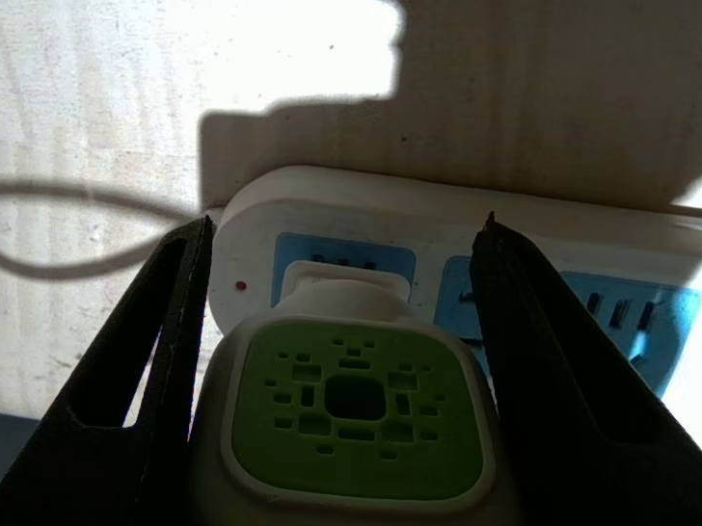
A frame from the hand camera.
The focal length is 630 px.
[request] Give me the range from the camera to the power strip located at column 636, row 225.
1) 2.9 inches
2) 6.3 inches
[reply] 2
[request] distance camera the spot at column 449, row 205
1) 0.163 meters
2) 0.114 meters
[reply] 1
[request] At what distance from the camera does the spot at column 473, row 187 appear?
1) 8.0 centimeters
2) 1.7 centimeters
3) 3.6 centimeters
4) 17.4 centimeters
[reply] 4
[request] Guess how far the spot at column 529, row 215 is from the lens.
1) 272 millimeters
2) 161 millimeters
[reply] 2
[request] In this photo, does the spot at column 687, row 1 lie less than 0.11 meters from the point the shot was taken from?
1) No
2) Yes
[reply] 1
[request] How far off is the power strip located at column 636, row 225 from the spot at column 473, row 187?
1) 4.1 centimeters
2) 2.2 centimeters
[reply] 1
